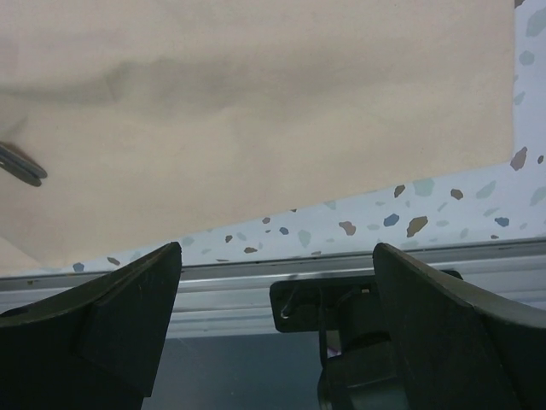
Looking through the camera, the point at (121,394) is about 9.3 cm away.
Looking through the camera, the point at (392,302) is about 12.5 cm away.
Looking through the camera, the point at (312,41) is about 24.2 cm away.
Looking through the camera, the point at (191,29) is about 23.9 cm away.
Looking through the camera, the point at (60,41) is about 24.5 cm away.
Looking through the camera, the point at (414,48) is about 24.2 cm away.
